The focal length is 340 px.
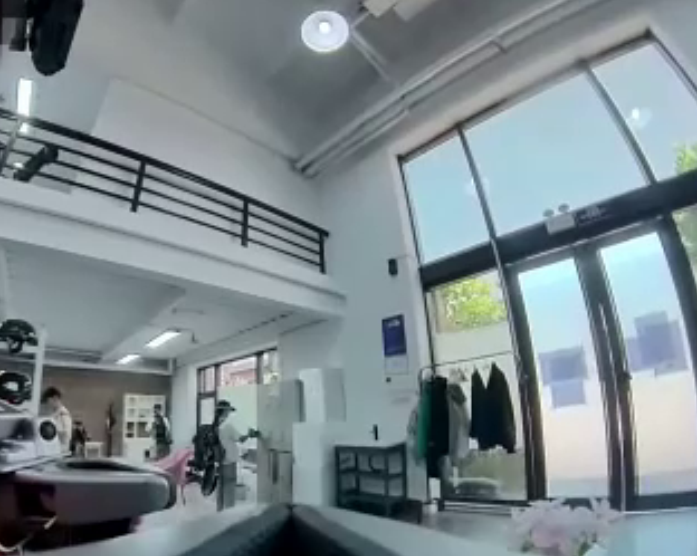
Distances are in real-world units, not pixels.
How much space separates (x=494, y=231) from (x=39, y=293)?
4.808 m

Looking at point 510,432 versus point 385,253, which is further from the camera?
point 385,253

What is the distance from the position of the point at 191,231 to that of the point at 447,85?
3136mm

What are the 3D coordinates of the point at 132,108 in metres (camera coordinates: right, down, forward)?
(-2.129, -1.836, 2.907)

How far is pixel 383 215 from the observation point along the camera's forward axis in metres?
3.840

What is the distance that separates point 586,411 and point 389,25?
4.397 metres

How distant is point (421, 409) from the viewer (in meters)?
2.674

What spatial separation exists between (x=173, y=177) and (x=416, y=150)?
2.767m

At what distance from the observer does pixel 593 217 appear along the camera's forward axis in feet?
8.665

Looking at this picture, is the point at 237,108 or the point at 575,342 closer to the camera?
the point at 575,342

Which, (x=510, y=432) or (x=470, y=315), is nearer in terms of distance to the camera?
(x=510, y=432)

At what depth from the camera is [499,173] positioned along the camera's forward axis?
3.367 meters

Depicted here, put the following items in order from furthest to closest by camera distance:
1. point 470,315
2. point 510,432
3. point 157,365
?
point 157,365, point 470,315, point 510,432

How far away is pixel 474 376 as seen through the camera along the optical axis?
2741 millimetres

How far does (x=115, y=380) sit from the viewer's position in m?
4.953

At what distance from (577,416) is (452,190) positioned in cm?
249.5

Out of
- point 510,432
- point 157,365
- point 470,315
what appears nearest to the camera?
point 510,432

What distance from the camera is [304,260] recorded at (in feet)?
13.073

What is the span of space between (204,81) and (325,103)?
167.0cm

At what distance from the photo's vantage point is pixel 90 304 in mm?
3191

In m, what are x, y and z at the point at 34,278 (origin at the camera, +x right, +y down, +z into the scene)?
(-3.050, -0.108, 2.470)

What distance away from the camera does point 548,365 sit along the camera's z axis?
2657 millimetres

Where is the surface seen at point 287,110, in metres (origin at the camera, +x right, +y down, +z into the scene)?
(-0.811, -2.404, 4.577)
